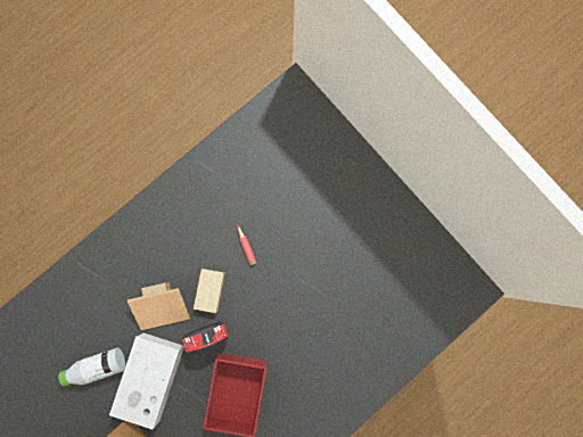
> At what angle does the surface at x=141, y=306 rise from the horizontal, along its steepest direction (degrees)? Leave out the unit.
38
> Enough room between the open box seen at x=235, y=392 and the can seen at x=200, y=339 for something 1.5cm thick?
yes
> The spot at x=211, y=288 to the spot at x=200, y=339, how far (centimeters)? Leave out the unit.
10.8
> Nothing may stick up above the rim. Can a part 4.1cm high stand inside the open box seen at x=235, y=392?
yes
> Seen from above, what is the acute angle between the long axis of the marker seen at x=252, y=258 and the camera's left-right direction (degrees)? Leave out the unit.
67
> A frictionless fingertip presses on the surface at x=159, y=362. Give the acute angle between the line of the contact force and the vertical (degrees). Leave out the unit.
0
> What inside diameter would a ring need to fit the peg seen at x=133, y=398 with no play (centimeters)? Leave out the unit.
2.1
